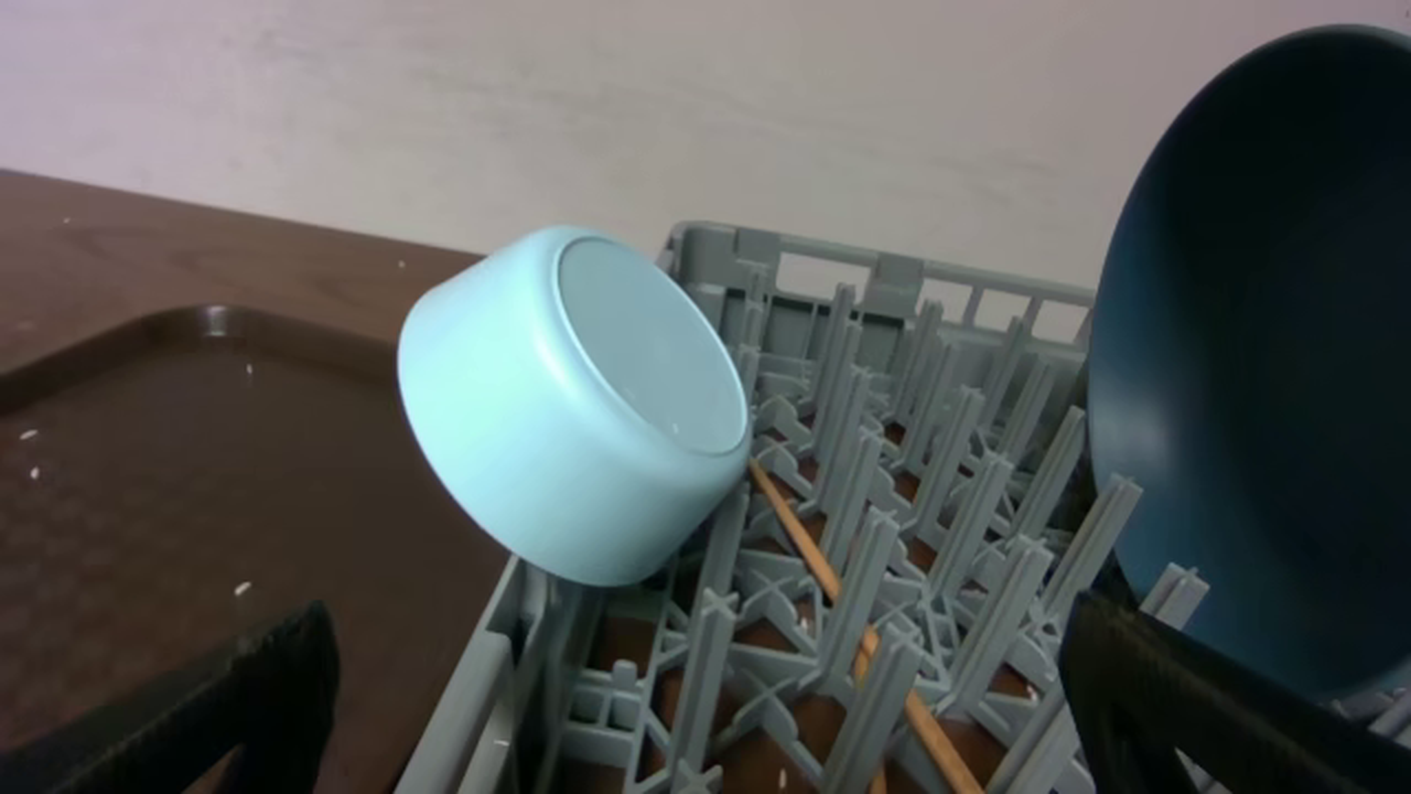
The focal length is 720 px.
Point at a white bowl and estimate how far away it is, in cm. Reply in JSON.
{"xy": [565, 371], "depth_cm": 18.2}
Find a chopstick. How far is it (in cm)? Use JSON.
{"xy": [938, 746], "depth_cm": 23.7}
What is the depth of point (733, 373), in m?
0.249
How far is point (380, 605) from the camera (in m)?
0.289
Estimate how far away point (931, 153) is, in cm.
53.8
